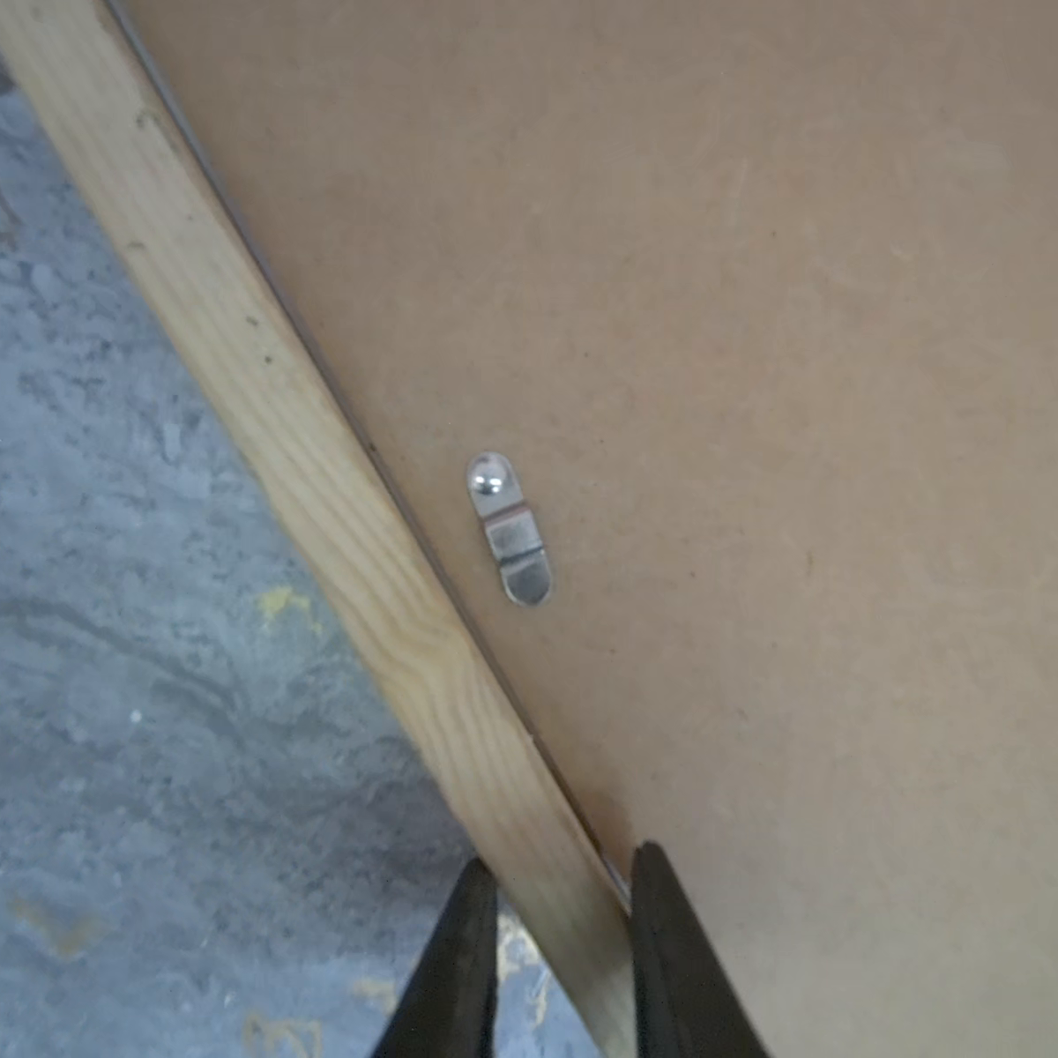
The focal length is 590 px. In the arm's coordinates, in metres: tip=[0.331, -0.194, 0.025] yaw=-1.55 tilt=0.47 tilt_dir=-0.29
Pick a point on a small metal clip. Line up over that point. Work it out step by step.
Small metal clip: pixel (494, 487)
Spot straight below the gripper: (557, 886)
Gap right in the image ~ -0.010 m
Gap up in the image ~ 0.060 m
Image right, in the arm's axes = (cos(yaw), sin(yaw)) = (cos(-1.55), sin(-1.55)) = (0.021, -1.000)
Image up, in the arm's axes = (-sin(yaw), cos(yaw)) = (1.000, 0.021)
Move = gap right * image right + gap up * image up = -0.010 * (0.021, -1.000) + 0.060 * (1.000, 0.021) = (0.060, 0.011) m
New position = tip + move = (0.331, -0.194) + (0.060, 0.011) = (0.391, -0.183) m
Distance to move = sqrt(0.060**2 + 0.011**2) = 0.061 m
Lined up already (within 0.02 m)? 0.061 >= 0.02, so no
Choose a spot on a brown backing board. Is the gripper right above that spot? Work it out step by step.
Brown backing board: pixel (923, 317)
Spot straight below the gripper: (557, 886)
Gap right in the image ~ 0.067 m
Gap up in the image ~ 0.089 m
Image right, in the arm's axes = (cos(yaw), sin(yaw)) = (cos(-1.55), sin(-1.55)) = (0.021, -1.000)
Image up, in the arm's axes = (-sin(yaw), cos(yaw)) = (1.000, 0.021)
Move = gap right * image right + gap up * image up = 0.067 * (0.021, -1.000) + 0.089 * (1.000, 0.021) = (0.090, -0.065) m
New position = tip + move = (0.331, -0.194) + (0.090, -0.065) = (0.421, -0.259) m
Distance to move = sqrt(0.090**2 + (-0.065)**2) = 0.111 m
Lined up (within 0.02 m)? 0.111 >= 0.02, so no
